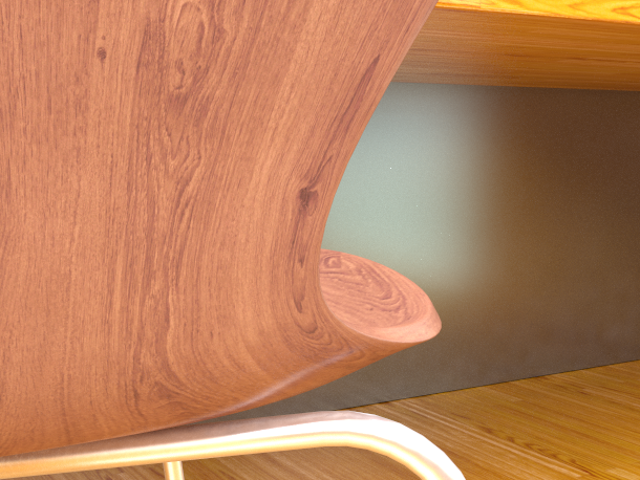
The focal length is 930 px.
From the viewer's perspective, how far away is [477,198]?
171cm

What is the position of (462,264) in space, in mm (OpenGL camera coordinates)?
(259, -45, -1707)

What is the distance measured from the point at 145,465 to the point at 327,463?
0.86 ft

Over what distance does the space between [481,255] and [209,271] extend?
1504 mm

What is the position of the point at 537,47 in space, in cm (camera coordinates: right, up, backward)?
(24, 21, -104)

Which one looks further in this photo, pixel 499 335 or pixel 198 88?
pixel 499 335

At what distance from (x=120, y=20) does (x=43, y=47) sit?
0.02 m

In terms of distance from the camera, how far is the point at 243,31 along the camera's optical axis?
0.81 feet

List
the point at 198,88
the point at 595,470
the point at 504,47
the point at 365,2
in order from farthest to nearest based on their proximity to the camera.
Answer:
the point at 595,470 → the point at 504,47 → the point at 365,2 → the point at 198,88

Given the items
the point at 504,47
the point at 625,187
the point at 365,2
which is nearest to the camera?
the point at 365,2

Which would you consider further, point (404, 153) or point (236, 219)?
point (404, 153)

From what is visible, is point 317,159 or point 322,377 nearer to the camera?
point 317,159

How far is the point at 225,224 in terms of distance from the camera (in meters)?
0.26

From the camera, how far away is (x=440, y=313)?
66.6 inches

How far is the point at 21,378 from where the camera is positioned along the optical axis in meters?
0.24

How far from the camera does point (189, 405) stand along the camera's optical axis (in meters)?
0.28

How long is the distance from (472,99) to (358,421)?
4.69ft

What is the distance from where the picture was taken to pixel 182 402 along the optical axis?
277 mm

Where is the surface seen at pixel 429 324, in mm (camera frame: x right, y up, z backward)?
(40, -31, -341)

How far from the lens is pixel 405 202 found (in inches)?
64.1

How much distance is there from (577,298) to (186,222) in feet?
5.61

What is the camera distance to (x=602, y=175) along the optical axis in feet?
6.14

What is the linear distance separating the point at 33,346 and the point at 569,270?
171 centimetres
